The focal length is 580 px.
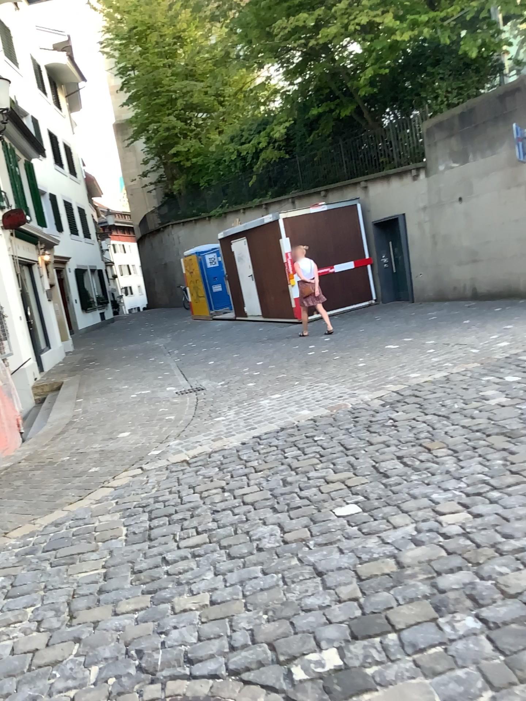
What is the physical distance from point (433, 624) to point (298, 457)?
7.19 ft

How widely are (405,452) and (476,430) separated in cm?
57

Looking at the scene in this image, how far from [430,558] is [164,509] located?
70.3 inches

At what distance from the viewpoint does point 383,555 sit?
2512mm

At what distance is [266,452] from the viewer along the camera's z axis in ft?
14.5

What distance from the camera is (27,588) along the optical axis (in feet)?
9.34

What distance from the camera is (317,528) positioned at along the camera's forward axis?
9.65ft

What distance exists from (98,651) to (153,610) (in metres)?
0.30

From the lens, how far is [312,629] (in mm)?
2078

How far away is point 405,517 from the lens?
285 centimetres

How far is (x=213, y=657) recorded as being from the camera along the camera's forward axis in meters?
2.01

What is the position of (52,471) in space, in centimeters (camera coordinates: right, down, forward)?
(-173, 106, 480)

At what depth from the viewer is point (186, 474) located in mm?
4250

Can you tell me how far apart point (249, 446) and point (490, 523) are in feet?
7.57

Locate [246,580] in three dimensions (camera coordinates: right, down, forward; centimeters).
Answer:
(-7, 105, 256)

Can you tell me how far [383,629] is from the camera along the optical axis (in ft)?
6.57

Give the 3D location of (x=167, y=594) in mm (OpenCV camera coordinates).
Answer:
(-417, 1110, 2564)
